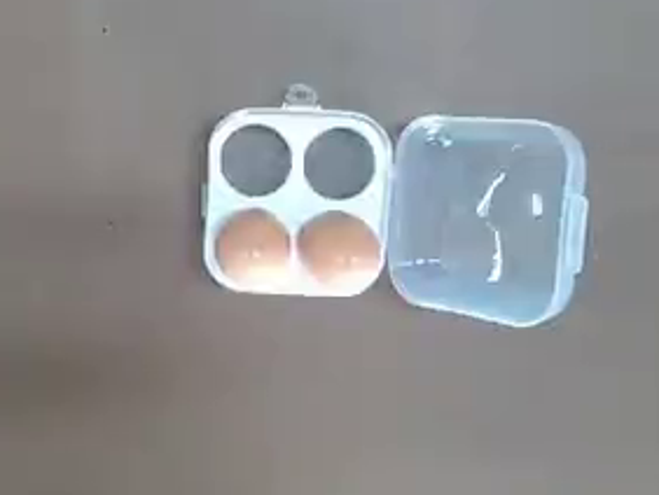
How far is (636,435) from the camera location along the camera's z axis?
1.949ft

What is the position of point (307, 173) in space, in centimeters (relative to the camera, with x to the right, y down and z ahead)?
(-1.4, -4.2, 52.4)

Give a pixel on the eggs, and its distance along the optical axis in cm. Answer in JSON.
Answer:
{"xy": [340, 248], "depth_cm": 51.3}

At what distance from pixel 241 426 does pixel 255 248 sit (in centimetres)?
12.6

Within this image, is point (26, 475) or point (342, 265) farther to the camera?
point (26, 475)

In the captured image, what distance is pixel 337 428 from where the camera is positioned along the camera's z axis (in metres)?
0.573

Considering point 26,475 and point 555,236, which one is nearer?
point 555,236

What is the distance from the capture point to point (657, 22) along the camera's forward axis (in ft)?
1.828

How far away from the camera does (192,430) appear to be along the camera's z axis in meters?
0.563

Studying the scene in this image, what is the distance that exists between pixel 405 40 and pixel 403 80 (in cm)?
2.3

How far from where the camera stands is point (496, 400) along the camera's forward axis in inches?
22.88

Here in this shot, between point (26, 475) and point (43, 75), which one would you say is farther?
point (26, 475)

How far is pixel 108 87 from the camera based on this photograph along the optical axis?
52.6cm

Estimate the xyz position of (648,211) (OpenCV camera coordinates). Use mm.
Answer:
(186, -21, 573)

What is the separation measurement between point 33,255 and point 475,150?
0.267 meters

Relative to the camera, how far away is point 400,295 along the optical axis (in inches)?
22.03

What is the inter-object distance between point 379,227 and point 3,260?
0.747 feet

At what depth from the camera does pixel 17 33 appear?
20.31 inches
